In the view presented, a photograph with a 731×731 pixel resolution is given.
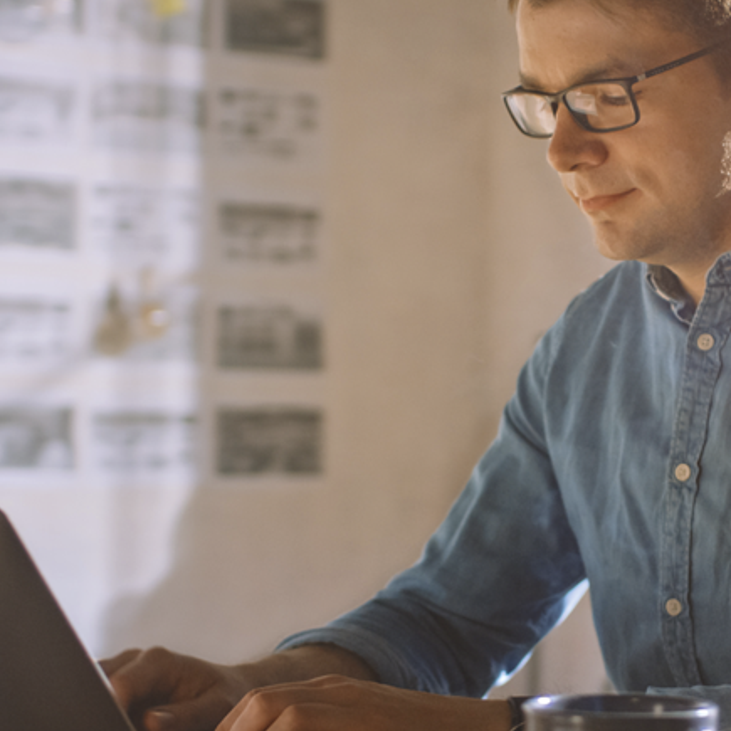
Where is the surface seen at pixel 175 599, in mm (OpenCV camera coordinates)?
(-448, 552, 3398)

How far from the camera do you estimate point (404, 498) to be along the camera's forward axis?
3.66m

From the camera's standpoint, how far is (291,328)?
3555 mm

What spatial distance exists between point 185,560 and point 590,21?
96.3 inches

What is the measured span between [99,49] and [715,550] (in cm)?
258

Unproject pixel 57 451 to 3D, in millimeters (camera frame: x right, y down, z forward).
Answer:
(-708, 197, 3319)

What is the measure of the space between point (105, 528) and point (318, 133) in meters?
1.11

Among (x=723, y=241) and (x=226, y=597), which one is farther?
(x=226, y=597)

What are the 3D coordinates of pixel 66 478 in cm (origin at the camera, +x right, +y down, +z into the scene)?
(-69, 26, 333)

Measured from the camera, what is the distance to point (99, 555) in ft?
10.9

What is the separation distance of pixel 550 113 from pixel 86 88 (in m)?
2.36

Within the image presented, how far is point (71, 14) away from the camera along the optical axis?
11.1 feet

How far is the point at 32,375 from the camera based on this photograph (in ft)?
10.8

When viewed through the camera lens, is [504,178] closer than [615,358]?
No

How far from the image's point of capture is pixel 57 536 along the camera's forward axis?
3.29m

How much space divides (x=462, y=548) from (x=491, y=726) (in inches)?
18.8

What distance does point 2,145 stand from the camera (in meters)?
3.29

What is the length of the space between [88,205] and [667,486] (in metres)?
2.40

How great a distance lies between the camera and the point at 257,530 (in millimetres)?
3493

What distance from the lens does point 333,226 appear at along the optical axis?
3.60m

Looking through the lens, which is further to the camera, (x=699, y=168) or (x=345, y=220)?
(x=345, y=220)
